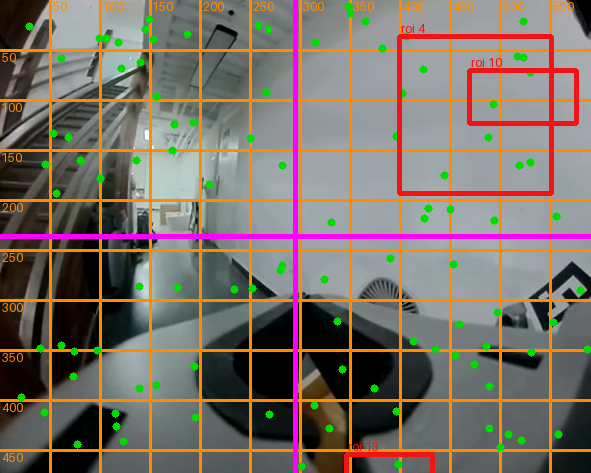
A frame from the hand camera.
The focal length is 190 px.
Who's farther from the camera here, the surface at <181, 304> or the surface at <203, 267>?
The surface at <203, 267>.
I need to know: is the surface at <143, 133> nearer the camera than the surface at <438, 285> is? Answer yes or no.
No.
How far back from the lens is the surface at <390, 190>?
Around 0.84 m.
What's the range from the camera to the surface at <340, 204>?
Around 1.09 m.
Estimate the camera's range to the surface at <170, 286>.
Around 1.75 m.
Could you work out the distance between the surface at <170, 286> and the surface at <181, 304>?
Around 0.38 m.
